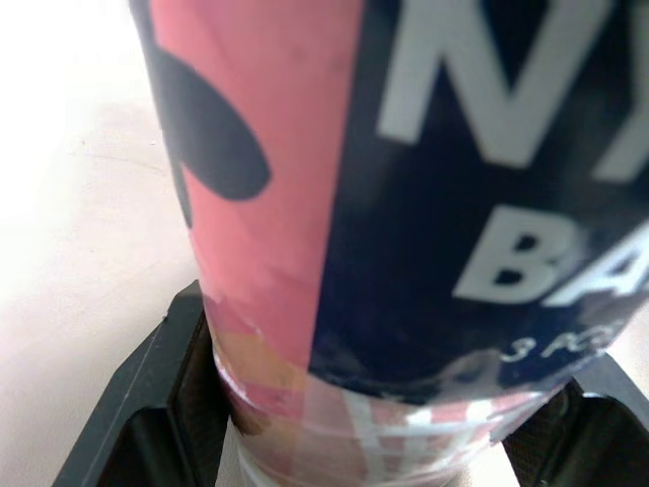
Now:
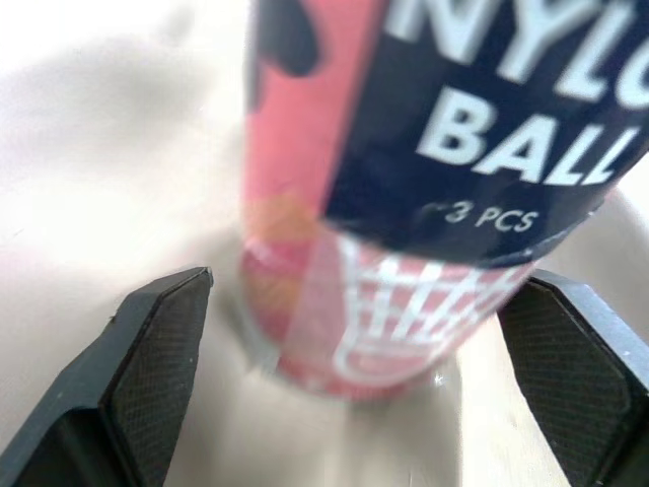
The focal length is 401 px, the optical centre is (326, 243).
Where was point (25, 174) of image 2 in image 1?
out of view
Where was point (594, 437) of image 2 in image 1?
on the gripper
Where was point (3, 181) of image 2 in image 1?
out of view
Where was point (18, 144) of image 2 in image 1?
out of view
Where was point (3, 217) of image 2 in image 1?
out of view
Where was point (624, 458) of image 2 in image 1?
on the gripper
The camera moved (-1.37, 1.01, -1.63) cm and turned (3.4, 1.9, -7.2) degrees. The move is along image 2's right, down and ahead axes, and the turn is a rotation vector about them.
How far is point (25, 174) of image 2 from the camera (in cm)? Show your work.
In image 1: out of view, so can't triangulate
Depth by eye ≈ 12.1 cm
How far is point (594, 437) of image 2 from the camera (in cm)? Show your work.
In image 1: it moves with the camera, so can't triangulate
Depth by eye ≈ 6.1 cm
